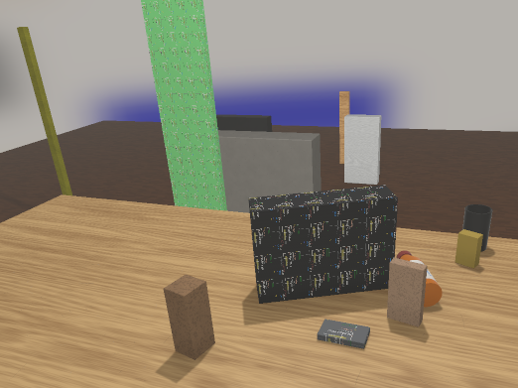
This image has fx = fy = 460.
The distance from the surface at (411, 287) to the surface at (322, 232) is 17 centimeters.
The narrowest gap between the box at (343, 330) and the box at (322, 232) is 8 centimeters.
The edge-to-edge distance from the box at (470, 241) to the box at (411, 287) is 22 centimeters.
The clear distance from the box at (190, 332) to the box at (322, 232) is 12 centimeters.
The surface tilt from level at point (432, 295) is 90°.
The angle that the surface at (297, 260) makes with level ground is 90°.
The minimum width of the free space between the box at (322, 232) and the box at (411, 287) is 7 centimeters.
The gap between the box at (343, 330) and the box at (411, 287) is 5 centimeters.
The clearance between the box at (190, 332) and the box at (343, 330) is 16 centimeters.
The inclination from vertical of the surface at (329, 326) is 90°.
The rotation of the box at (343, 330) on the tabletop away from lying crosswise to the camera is 24°.
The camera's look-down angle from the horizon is 20°.
